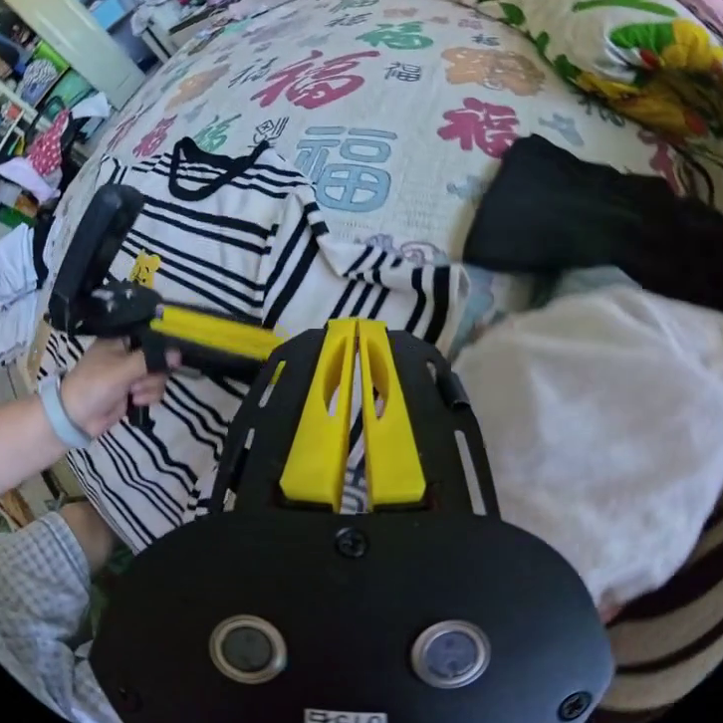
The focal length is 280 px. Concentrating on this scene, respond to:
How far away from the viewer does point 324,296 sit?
295 millimetres

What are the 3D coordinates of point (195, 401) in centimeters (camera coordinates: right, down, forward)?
(-20.1, 5.4, 30.6)

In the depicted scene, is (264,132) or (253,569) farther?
(264,132)

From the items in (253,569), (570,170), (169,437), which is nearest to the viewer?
(253,569)

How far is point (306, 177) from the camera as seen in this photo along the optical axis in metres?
0.311

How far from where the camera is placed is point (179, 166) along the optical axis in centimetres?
35.2

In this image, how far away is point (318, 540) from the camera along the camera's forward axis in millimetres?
49

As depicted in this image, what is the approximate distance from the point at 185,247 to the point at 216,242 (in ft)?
0.200

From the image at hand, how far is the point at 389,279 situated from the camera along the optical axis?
0.932ft

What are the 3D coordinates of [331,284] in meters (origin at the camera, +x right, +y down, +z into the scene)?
(-0.033, -0.084, 0.295)

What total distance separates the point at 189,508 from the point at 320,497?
0.367 meters

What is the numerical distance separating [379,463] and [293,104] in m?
0.535

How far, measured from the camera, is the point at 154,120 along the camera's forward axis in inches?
16.94

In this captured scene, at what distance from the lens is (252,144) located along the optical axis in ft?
1.099

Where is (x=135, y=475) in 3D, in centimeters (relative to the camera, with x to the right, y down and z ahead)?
(-33.9, 18.6, 32.7)

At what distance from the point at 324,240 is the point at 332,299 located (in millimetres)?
67

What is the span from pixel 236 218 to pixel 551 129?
0.476m

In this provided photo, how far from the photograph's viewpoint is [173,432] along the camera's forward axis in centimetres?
31.3

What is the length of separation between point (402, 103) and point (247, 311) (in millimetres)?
377

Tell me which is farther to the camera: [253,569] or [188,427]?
[188,427]

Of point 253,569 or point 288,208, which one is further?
point 288,208

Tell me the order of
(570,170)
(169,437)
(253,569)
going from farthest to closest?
(169,437) > (570,170) > (253,569)

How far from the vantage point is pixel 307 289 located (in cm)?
30.0
